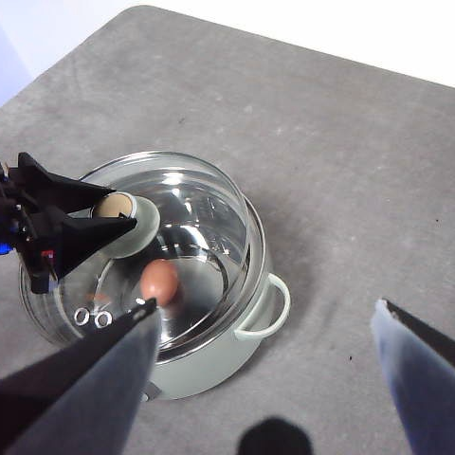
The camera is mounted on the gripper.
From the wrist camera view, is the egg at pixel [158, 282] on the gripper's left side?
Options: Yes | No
Yes
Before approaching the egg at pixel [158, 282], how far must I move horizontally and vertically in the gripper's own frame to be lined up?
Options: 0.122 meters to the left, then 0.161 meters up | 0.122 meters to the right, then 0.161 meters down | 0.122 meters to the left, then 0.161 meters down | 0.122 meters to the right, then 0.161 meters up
0.122 meters to the left, then 0.161 meters down
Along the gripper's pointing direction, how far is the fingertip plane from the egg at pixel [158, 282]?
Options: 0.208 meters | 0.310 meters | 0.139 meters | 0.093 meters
0.310 meters
